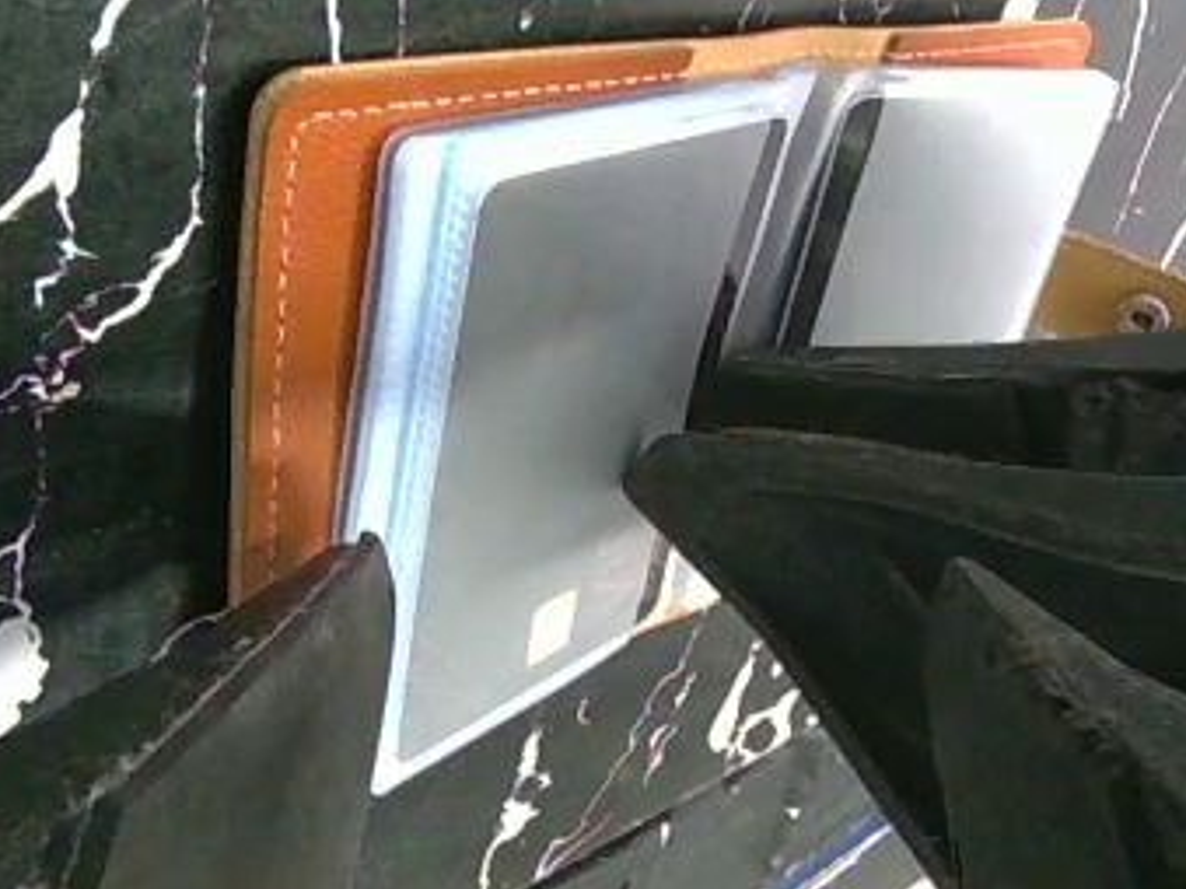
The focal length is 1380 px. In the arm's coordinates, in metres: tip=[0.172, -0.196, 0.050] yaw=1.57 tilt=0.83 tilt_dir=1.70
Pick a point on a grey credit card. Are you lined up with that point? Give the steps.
Grey credit card: at (551, 372)
Spot straight below the gripper: (476, 441)
Gap right in the picture ~ 0.012 m
Gap up in the picture ~ 0.003 m
Picture right, in the arm's axes = (cos(yaw), sin(yaw)) = (cos(1.57), sin(1.57)) = (0.001, 1.000)
Picture up, in the arm's axes = (-sin(yaw), cos(yaw)) = (-1.000, 0.001)
Move = gap right * picture right + gap up * picture up = 0.012 * (0.001, 1.000) + 0.003 * (-1.000, 0.001) = (-0.003, 0.012) m
New position = tip + move = (0.172, -0.196) + (-0.003, 0.012) = (0.169, -0.184) m
Length of the move = sqrt((-0.003)**2 + 0.012**2) = 0.012 m
Lined up (within 0.02 m)? 0.012 < 0.02, so yes
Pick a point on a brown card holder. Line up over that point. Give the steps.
Brown card holder: at (299, 316)
Spot straight below the gripper: (476, 441)
Gap right in the picture ~ -0.016 m
Gap up in the picture ~ 0.029 m
Picture right, in the arm's axes = (cos(yaw), sin(yaw)) = (cos(1.57), sin(1.57)) = (0.001, 1.000)
Picture up, in the arm's axes = (-sin(yaw), cos(yaw)) = (-1.000, 0.001)
Move = gap right * picture right + gap up * picture up = -0.016 * (0.001, 1.000) + 0.029 * (-1.000, 0.001) = (-0.029, -0.016) m
New position = tip + move = (0.172, -0.196) + (-0.029, -0.016) = (0.143, -0.212) m
Length of the move = sqrt((-0.029)**2 + (-0.016)**2) = 0.033 m
Lined up to begin with (within 0.02 m)? 0.033 >= 0.02, so no
